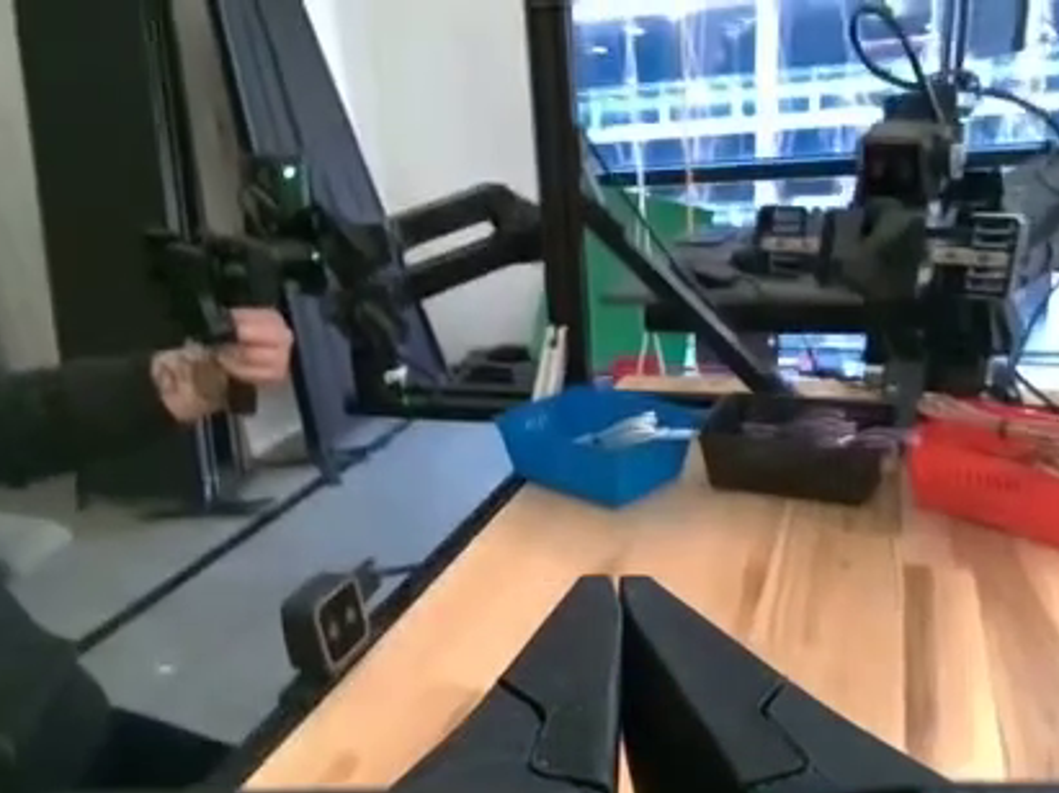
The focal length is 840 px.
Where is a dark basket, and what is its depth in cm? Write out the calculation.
Location: (784, 464)
Opposite edges: (699, 439), (883, 456)
Size in pixels = √((883 - 699)² + (456 - 439)²) = 185 px
Real size ≈ 14.5 cm
Depth = focal length · real size / size in pixels = 840 · 14.5 / 185 = 65.8 cm
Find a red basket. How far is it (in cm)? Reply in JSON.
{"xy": [975, 485], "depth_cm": 60.6}
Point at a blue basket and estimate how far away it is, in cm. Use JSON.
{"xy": [586, 472], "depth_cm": 70.2}
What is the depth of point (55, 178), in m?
2.586
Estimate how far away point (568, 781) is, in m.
0.058
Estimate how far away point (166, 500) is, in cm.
282.6
